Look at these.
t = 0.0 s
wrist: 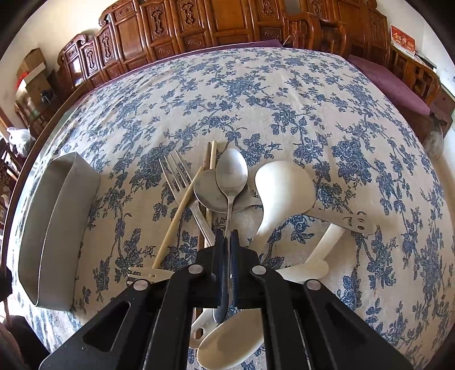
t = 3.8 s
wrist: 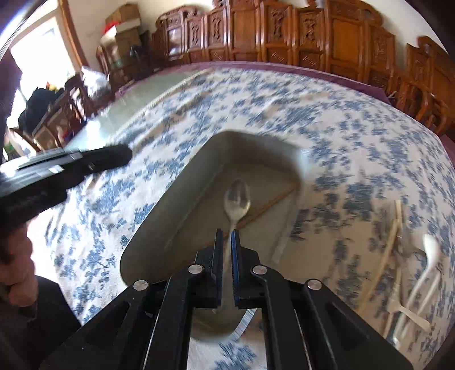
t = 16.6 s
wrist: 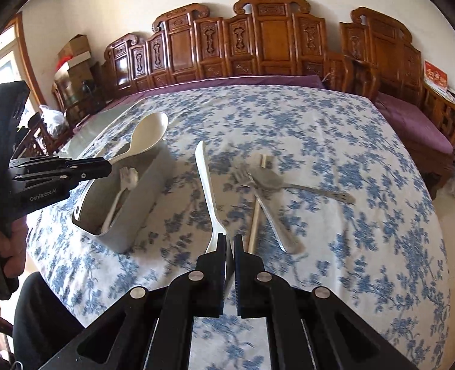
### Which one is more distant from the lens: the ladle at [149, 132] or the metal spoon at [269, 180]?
The metal spoon

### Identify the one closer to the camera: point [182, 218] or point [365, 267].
Point [365, 267]

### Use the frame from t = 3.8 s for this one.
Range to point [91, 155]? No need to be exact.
Roughly 10 cm

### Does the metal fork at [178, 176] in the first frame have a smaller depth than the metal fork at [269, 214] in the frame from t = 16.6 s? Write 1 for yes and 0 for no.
1

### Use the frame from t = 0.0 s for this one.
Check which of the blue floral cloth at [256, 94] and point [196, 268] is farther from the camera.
The blue floral cloth at [256, 94]

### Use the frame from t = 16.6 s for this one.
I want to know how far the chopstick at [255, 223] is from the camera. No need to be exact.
Roughly 23 cm

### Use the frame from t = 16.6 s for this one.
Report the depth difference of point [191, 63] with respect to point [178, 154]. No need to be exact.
Roughly 82 cm

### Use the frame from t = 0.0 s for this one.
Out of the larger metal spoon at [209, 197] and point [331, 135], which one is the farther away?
Point [331, 135]

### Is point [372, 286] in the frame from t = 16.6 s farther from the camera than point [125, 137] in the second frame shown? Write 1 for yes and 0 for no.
0

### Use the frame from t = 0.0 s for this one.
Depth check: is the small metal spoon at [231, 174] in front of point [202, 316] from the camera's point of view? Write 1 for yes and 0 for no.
0

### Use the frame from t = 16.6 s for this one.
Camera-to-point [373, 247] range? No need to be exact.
Roughly 18 cm

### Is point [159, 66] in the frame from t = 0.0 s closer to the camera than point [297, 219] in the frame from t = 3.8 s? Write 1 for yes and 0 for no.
0

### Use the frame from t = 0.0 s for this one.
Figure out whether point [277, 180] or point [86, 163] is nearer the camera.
Point [277, 180]

